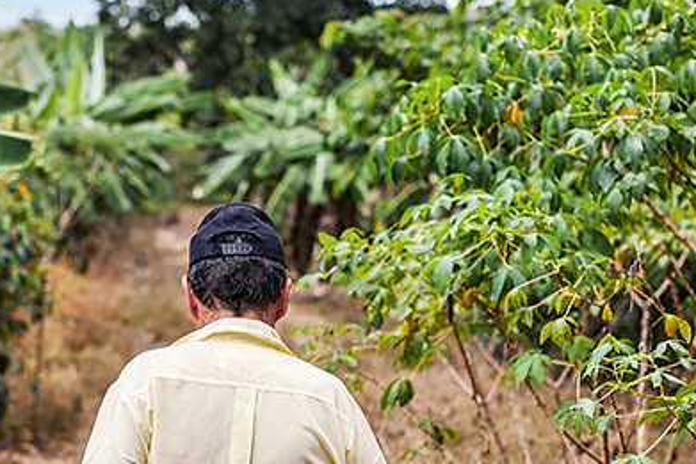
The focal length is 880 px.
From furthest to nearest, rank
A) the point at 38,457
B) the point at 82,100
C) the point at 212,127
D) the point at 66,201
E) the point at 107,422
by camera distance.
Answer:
1. the point at 212,127
2. the point at 82,100
3. the point at 66,201
4. the point at 38,457
5. the point at 107,422

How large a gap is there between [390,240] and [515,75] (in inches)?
23.5

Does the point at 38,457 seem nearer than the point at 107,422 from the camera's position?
No

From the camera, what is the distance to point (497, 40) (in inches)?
109

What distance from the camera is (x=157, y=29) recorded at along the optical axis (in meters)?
18.3

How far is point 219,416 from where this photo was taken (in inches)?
67.6

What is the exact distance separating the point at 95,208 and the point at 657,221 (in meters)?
10.7

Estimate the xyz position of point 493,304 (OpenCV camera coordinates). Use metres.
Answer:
(0.38, 0.20, 2.44)

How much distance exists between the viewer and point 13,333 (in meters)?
6.05

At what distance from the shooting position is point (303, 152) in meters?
12.4

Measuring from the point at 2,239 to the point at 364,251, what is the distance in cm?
378

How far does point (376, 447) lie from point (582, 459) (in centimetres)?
250

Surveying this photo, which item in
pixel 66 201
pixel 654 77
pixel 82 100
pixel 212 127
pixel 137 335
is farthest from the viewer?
pixel 212 127

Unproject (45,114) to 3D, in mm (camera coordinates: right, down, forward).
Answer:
(-3065, -1199, 8600)

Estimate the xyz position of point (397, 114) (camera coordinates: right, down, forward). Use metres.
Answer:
(0.14, -0.35, 2.68)

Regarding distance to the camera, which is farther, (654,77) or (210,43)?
(210,43)

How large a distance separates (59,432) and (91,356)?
58.6 inches

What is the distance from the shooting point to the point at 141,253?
14281mm

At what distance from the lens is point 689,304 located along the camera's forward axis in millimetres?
3701

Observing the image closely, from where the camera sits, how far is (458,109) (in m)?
2.47

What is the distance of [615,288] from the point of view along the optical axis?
92.8 inches

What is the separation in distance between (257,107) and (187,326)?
16.3 feet

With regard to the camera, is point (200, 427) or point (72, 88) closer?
point (200, 427)
